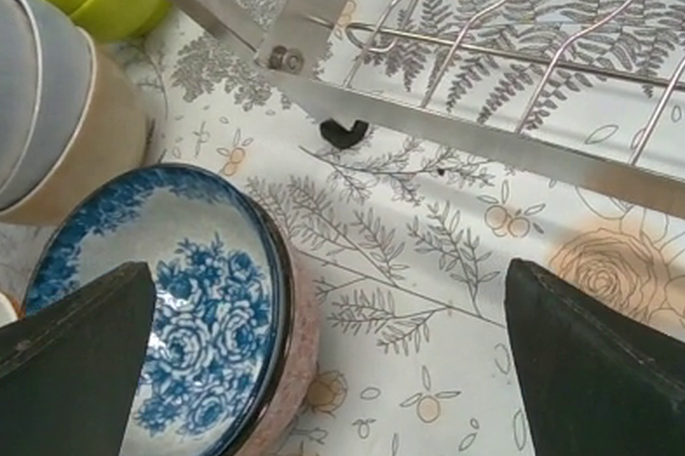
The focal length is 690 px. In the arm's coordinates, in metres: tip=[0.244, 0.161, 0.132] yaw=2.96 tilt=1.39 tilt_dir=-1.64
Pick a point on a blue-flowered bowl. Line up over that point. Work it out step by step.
Blue-flowered bowl: at (176, 218)
Going straight down, the gripper lands at: (514, 380)
Gap right in the picture ≈ -0.116 m
Gap up in the picture ≈ 0.069 m
Picture right, in the arm's axes = (cos(yaw), sin(yaw)) = (cos(2.96), sin(2.96)) = (-0.984, 0.181)
Picture up, in the arm's axes = (-sin(yaw), cos(yaw)) = (-0.181, -0.984)
Move = gap right * picture right + gap up * picture up = -0.116 * (-0.984, 0.181) + 0.069 * (-0.181, -0.984) = (0.102, -0.089) m
Goal = tip + move = (0.244, 0.161) + (0.102, -0.089) = (0.346, 0.072) m
Distance to move = sqrt(0.102^2 + (-0.089)^2) = 0.135 m
Lined up to begin with (within 0.02 m)? 0.135 >= 0.02, so no
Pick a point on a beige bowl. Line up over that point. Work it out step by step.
Beige bowl: at (107, 148)
Going straight down, the gripper lands at: (514, 380)
Gap right in the picture ≈ -0.187 m
Gap up in the picture ≈ 0.132 m
Picture right, in the arm's axes = (cos(yaw), sin(yaw)) = (cos(2.96), sin(2.96)) = (-0.984, 0.181)
Picture up, in the arm's axes = (-sin(yaw), cos(yaw)) = (-0.181, -0.984)
Move = gap right * picture right + gap up * picture up = -0.187 * (-0.984, 0.181) + 0.132 * (-0.181, -0.984) = (0.160, -0.164) m
Goal = tip + move = (0.244, 0.161) + (0.160, -0.164) = (0.404, -0.003) m
Distance to move = sqrt(0.160^2 + (-0.164)^2) = 0.229 m
Lined up to begin with (within 0.02 m)? 0.229 >= 0.02, so no
